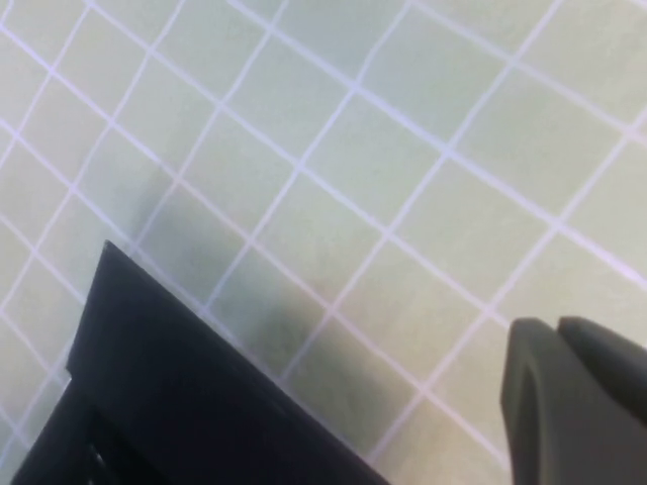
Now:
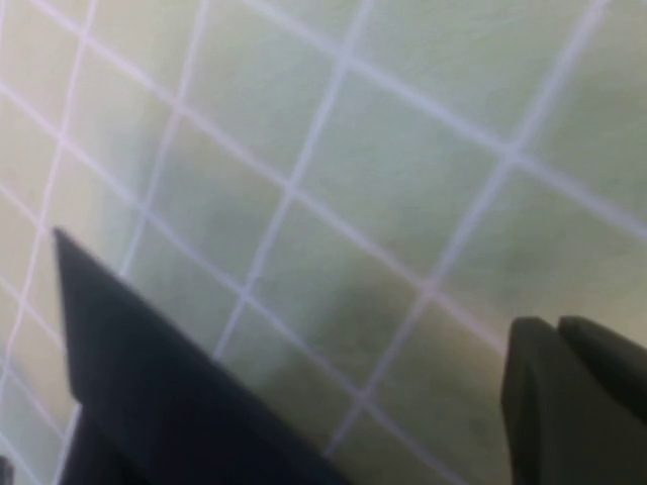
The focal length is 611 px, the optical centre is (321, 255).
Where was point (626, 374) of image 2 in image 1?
on the gripper
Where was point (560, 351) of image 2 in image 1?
on the gripper
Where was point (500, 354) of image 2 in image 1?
[370, 351]
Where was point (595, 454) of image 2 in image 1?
on the gripper
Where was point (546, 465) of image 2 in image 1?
on the gripper
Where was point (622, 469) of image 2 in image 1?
on the gripper
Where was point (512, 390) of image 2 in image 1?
on the gripper
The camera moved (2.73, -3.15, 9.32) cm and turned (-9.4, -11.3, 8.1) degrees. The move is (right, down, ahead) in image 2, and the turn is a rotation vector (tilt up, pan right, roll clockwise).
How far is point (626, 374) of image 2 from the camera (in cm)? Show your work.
Same point in image 1: it moves with the camera, so can't triangulate
Estimated depth: about 9.5 cm
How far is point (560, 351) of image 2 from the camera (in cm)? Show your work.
Same point in image 1: it moves with the camera, so can't triangulate
Estimated depth: about 10.2 cm
